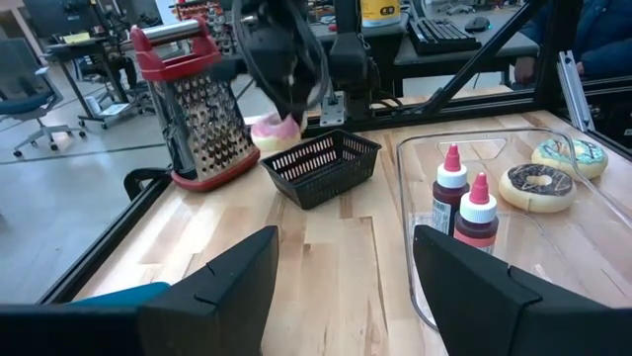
Someone sees this photo reflected in a mirror. Which half, left or right, should they look at to find the donut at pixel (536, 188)?
Left.
Under the rule 'ignore the donut unless it is the nearer of it and the bottle at pixel (475, 219) to the lens', is the donut ignored?
Yes.
Pulling the bottle at pixel (475, 219) toward the side edge of the photo it's farthest from: right or left?
Left.
For the donut to come late in a sideways sweep across the picture, which side should the sweep start on, right or left?
Left.
Turn this photo upside down. Is the gripper then to the right or left of the bottle at pixel (475, 219)?
Right.
